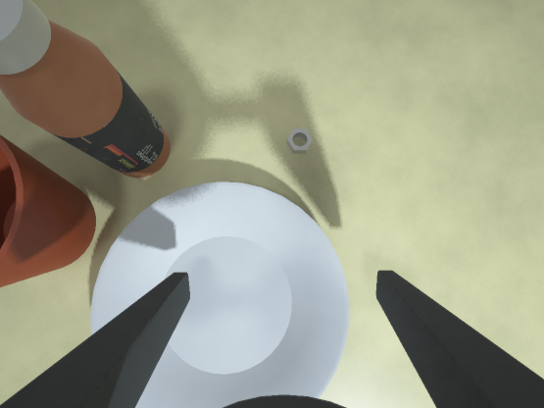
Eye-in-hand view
true distance the cup at (39, 217) to the spot at (16, 309): 0.107 metres.
Euclidean distance the plate at (238, 302) to the nut at (299, 134): 0.129 metres.
the nut at (299, 134) camera depth: 0.226 metres.
